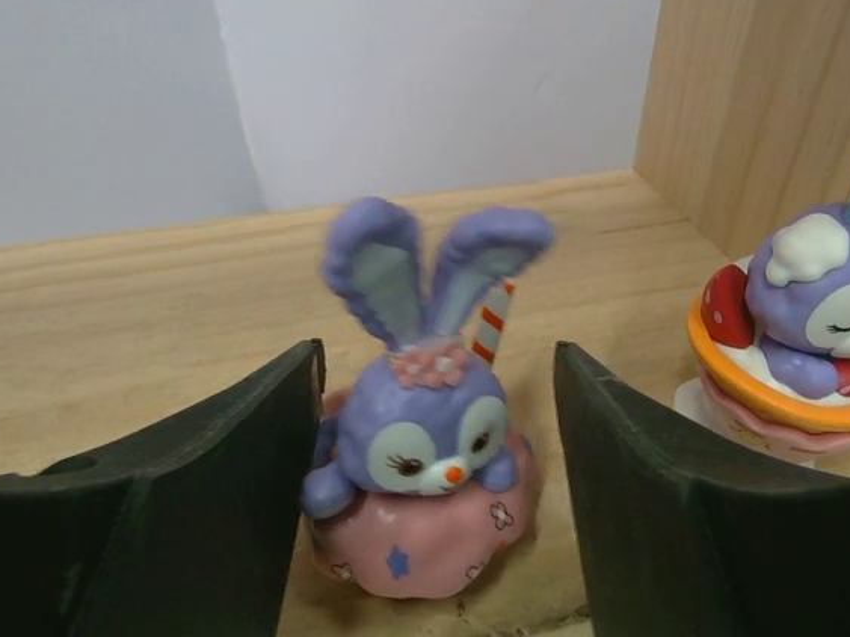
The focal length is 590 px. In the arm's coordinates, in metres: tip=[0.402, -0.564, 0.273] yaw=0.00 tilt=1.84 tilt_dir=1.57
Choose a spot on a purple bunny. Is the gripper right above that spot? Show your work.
Purple bunny: at (420, 429)
Going straight down, the gripper lands at: (441, 443)
Offset right in the picture ≈ -0.001 m
Offset up in the picture ≈ -0.036 m (measured parallel to the ground, though from here the point appears above the landing spot)
Picture right, in the arm's axes = (cos(yaw), sin(yaw)) = (cos(0.00), sin(0.00)) = (1.000, 0.000)
Picture up, in the arm's axes = (-sin(yaw), cos(yaw)) = (0.000, 1.000)
Move = offset right · picture right + offset up · picture up = -0.001 · (1.000, 0.000) + (-0.036) · (0.000, 1.000) = (-0.001, -0.036) m
New position = tip + move = (0.402, -0.564) + (-0.001, -0.036) = (0.401, -0.600) m
Distance to move = √((-0.001)² + (-0.036)²) = 0.036 m
Lined up (within 0.02 m)? 0.036 ≥ 0.02, so no
